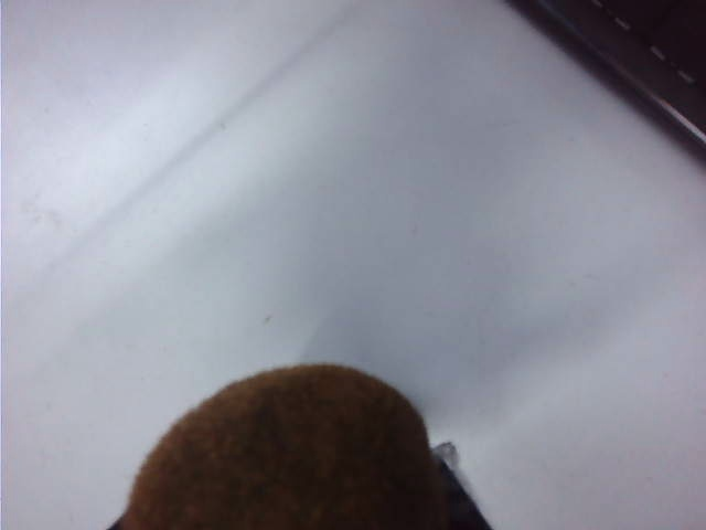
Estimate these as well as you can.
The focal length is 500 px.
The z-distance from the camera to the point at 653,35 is 5.8 inches.
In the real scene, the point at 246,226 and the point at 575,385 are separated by 5.1 inches, point to point.
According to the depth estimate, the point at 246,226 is 7.2 inches from the camera.
